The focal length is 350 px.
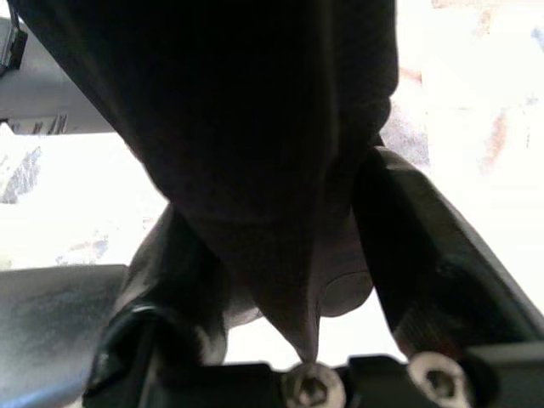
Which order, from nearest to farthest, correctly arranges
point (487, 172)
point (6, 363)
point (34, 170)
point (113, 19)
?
1. point (113, 19)
2. point (6, 363)
3. point (487, 172)
4. point (34, 170)

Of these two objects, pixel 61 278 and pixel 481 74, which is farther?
pixel 481 74

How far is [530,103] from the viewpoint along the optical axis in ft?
2.11

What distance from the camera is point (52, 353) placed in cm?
18.2

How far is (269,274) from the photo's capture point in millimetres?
66

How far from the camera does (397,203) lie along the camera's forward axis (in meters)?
0.07

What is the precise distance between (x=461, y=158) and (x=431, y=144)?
63mm

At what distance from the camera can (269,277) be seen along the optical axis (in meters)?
0.07

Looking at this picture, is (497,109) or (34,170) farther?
(34,170)

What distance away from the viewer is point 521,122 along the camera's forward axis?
0.64 meters

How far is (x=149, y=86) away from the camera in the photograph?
0.199 ft

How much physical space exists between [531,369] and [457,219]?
2.7 centimetres

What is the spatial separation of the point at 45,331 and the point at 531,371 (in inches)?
8.49

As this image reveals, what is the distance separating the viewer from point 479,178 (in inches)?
26.09

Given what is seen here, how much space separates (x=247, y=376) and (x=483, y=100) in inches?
30.85

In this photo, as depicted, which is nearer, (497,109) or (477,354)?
(477,354)

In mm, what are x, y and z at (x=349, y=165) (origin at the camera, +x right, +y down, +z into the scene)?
(16, -7, 71)

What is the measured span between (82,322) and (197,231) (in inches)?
6.83

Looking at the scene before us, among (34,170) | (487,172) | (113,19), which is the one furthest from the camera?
(34,170)

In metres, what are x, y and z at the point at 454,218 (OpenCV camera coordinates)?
(0.033, 0.003, 0.063)

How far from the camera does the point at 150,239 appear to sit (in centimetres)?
6.6

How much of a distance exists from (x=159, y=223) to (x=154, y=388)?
0.03m

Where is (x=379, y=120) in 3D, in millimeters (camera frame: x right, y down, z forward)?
(20, -15, 65)
